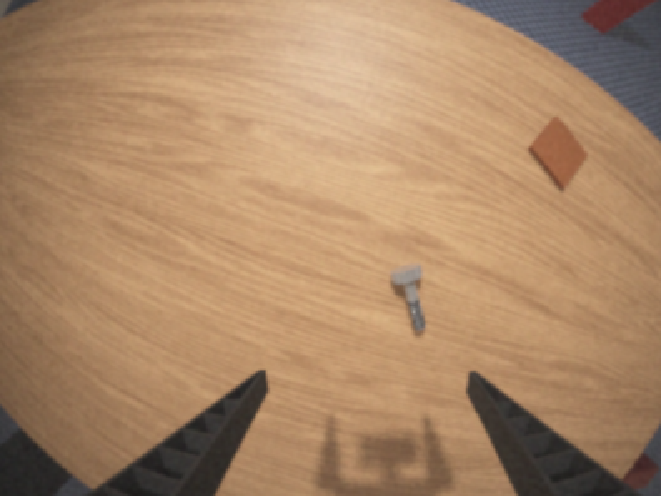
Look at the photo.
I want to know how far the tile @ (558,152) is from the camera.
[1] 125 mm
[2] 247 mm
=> [2] 247 mm
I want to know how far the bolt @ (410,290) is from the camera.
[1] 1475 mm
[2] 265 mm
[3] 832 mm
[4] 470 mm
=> [2] 265 mm
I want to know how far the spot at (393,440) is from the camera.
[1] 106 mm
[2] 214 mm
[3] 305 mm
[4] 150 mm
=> [3] 305 mm
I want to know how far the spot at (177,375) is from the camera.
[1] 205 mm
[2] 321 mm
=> [2] 321 mm
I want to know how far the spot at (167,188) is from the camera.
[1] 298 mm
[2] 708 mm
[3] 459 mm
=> [1] 298 mm
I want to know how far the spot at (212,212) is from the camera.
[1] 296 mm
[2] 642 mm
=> [1] 296 mm
